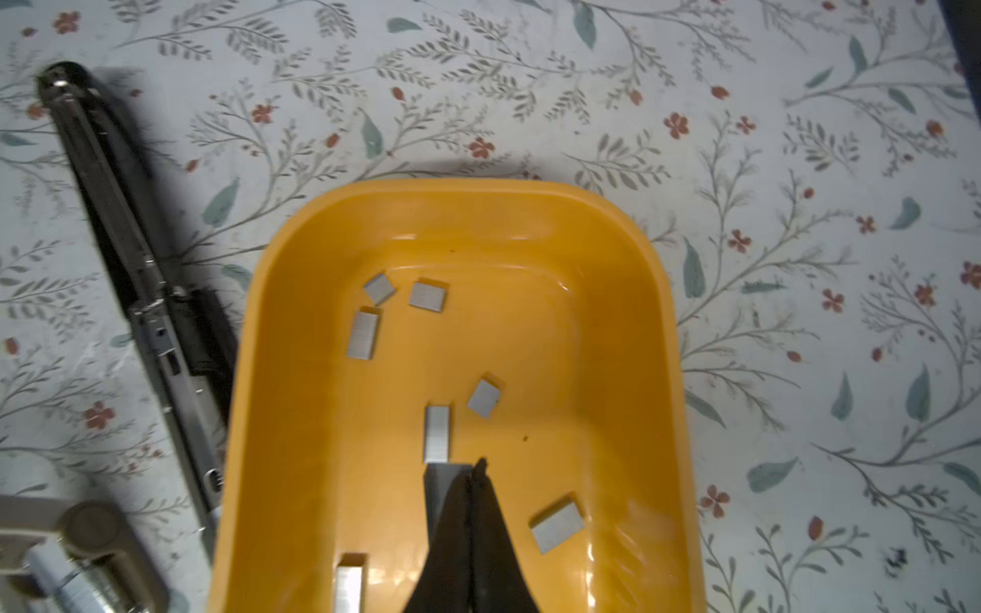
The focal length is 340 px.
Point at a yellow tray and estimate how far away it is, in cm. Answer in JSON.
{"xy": [557, 317], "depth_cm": 19.4}
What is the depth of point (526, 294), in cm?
19.6
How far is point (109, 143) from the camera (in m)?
0.18
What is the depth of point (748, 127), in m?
0.22
